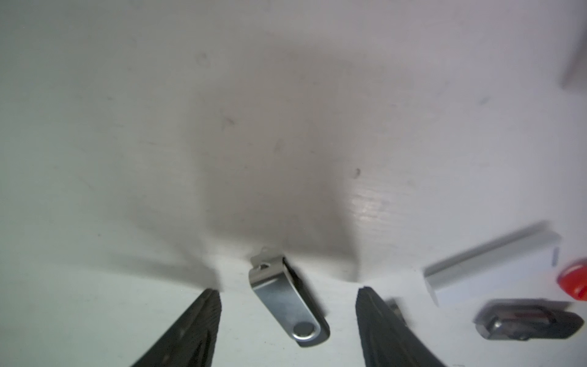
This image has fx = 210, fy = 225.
Input: Compute the x-y correction (gripper frame, no approach) needed to point the gripper at the swivel flash drive located at (290, 309).
Output: About 0.1 cm left and 0.5 cm down.
